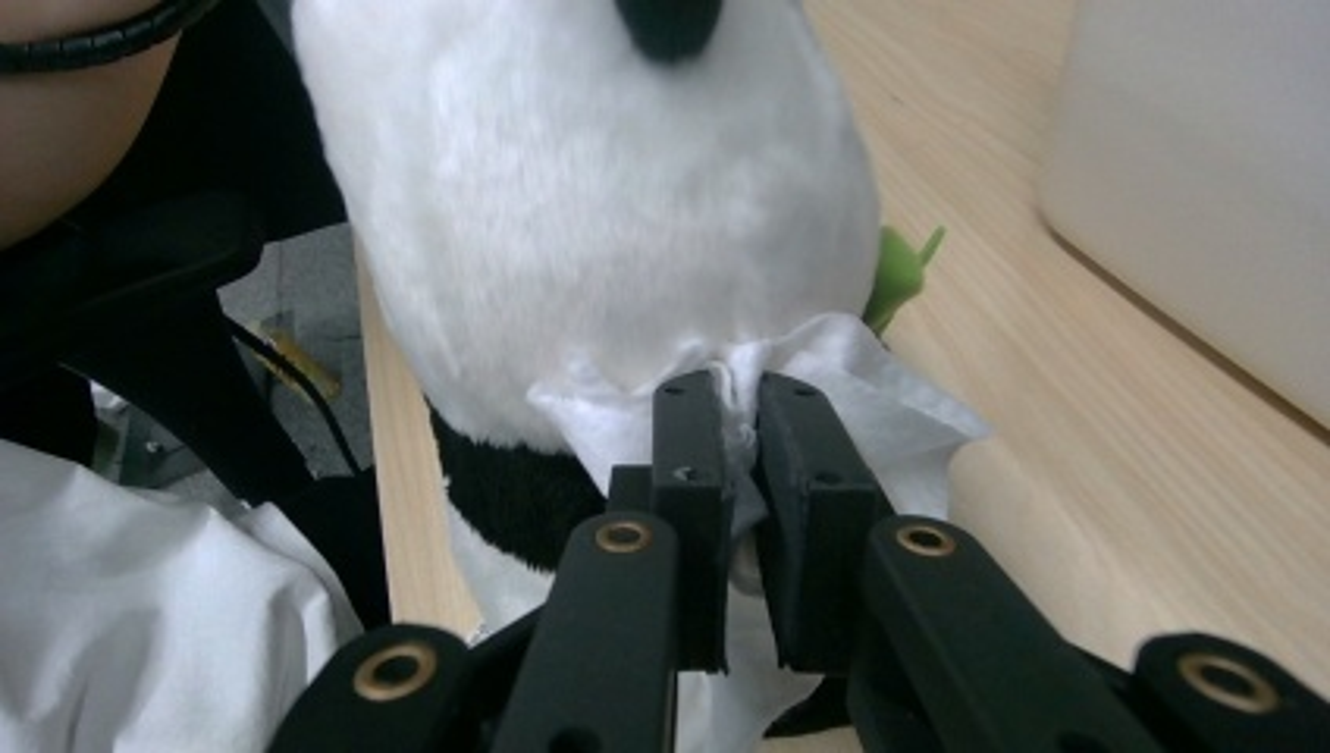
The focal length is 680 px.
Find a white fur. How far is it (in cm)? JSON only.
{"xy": [613, 205], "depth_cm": 13.5}
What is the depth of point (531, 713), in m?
0.048
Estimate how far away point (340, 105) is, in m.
0.137
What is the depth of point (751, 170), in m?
0.140
